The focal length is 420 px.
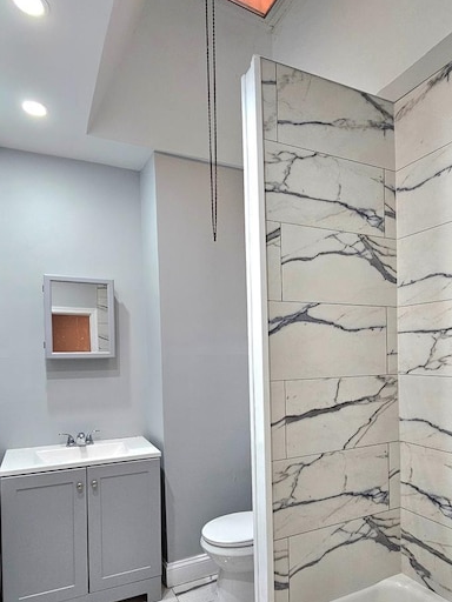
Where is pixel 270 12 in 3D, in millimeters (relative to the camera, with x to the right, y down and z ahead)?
(267, -1574, 2549)

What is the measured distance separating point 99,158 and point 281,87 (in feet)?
5.16

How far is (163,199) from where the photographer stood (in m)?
2.84

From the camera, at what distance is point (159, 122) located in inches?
106

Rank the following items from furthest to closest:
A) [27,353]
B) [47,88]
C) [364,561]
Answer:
[27,353], [47,88], [364,561]

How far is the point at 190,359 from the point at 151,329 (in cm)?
35

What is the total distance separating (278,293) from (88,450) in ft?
5.80

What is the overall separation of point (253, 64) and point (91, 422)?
2.28 meters

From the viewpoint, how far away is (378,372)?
1870mm

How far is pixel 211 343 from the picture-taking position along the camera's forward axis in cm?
283

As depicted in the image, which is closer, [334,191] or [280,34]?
[334,191]

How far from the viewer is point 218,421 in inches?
109

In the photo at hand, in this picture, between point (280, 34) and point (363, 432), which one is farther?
point (280, 34)

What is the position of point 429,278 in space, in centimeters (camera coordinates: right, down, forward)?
(91, -9, 181)

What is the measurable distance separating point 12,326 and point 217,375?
132cm

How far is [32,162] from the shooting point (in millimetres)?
2938

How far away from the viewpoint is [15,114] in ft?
8.24

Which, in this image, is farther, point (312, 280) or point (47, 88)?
point (47, 88)

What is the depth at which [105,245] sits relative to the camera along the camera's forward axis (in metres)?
3.03

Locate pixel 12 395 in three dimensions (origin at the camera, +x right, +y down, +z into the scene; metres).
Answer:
(-1.32, 0.62, 2.67)

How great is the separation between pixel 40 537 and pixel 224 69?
281 centimetres

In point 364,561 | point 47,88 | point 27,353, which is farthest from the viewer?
point 27,353

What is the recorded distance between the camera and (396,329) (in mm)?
1937
